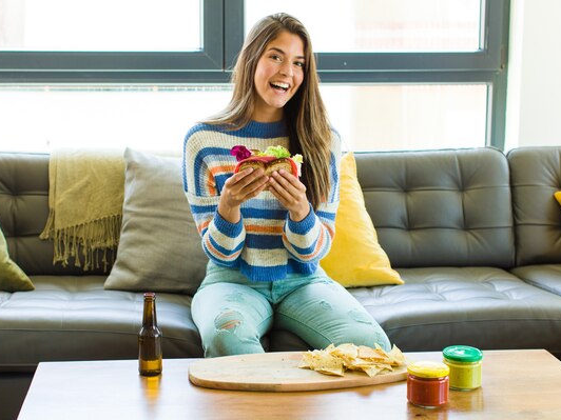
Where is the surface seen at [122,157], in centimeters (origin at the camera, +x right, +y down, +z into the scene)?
(-55, -18, 295)

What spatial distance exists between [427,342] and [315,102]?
2.50 feet

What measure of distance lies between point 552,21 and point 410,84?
62 cm

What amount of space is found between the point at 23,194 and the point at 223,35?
101 cm

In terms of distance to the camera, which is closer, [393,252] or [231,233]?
[231,233]

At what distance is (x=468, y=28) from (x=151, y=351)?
7.62 ft

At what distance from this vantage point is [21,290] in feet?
8.72

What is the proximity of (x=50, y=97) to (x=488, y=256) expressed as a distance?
1805 mm

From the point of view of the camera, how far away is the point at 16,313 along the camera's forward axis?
2309 millimetres

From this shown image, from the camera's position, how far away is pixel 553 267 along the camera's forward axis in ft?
9.89

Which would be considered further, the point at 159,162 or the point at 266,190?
the point at 159,162

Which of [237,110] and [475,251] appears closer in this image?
[237,110]

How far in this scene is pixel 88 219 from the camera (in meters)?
2.86

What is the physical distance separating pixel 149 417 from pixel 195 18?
216cm

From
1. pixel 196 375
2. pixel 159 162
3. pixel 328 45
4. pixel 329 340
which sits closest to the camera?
pixel 196 375

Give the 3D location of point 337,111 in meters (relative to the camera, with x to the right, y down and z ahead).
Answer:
(0.24, -0.41, 3.53)

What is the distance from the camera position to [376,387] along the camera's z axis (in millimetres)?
1713

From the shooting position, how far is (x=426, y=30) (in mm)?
3495

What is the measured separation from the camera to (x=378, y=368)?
1.75 metres

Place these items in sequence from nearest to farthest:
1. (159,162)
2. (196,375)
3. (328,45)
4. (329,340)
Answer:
(196,375) < (329,340) < (159,162) < (328,45)

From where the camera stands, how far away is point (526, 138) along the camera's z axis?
348 centimetres

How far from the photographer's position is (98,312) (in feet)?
7.71

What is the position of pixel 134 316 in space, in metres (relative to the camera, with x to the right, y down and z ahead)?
(-0.40, 0.29, 2.33)
